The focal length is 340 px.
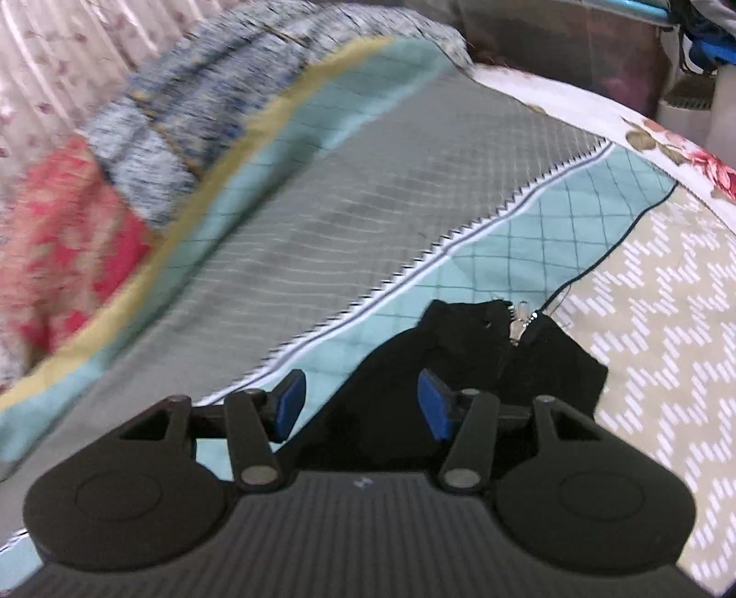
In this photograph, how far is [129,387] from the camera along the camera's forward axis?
273 millimetres

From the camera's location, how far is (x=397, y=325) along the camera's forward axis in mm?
232

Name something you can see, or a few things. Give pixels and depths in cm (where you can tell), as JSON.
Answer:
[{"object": "dark storage box", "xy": [575, 46], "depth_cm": 33.1}, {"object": "pants", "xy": [529, 373]}, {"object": "silver zipper", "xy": [522, 322]}]

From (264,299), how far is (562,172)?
0.28m

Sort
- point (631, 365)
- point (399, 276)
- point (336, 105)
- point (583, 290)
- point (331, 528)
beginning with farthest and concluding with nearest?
point (336, 105)
point (399, 276)
point (583, 290)
point (631, 365)
point (331, 528)

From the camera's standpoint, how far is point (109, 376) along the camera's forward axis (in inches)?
11.46

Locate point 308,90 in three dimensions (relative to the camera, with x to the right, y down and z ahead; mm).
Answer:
(-68, -269, 393)

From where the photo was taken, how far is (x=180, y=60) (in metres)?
0.40

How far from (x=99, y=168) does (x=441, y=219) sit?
1.448 ft

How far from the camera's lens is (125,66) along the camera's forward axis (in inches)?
23.26

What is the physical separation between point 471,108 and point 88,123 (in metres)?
0.56

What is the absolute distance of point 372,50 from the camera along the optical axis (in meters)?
0.39

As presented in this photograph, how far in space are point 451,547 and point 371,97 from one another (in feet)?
1.58

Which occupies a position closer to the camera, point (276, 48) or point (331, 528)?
point (331, 528)

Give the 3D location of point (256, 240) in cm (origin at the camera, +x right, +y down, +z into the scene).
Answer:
(-10.1, -5.3, 32.4)

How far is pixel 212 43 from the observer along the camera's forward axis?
1.358 feet

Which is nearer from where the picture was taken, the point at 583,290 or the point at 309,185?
the point at 583,290

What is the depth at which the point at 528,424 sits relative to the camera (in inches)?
3.04
